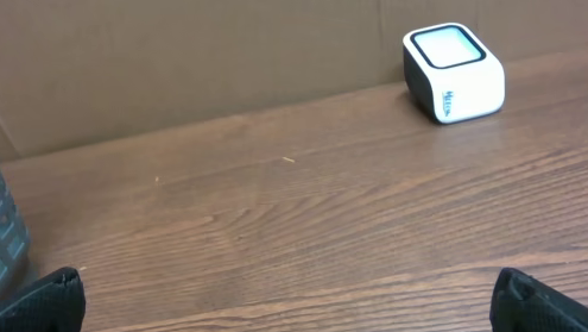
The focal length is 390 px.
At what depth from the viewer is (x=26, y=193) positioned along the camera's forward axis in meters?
0.530

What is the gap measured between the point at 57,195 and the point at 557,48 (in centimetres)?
77.6

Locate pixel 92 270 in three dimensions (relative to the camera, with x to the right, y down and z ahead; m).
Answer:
(-0.196, 0.101, 0.369)

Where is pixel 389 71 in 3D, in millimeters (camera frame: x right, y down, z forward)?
(152, -151, 618)

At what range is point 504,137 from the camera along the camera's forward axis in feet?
1.432

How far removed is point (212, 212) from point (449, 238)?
23.5cm

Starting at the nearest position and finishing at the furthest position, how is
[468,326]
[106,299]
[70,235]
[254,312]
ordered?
[468,326]
[254,312]
[106,299]
[70,235]

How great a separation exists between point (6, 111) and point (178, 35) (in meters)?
0.329

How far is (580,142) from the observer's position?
1.324 ft

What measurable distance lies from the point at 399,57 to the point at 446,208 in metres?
0.326

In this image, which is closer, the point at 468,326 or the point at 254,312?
the point at 468,326

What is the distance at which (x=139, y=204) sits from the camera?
454 mm

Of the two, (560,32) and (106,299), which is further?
(560,32)

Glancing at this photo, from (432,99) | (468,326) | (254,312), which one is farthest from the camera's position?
(432,99)

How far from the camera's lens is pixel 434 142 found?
1.487 ft

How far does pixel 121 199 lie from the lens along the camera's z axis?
47.2 cm

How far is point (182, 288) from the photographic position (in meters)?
0.331

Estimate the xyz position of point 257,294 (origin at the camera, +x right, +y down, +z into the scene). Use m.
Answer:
(-0.030, 0.103, 0.313)

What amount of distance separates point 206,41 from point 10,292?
1.332ft

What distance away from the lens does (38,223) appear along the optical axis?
1.505ft

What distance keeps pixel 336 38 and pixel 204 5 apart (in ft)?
0.666

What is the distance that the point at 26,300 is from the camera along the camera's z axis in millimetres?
77

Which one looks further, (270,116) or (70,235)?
(270,116)
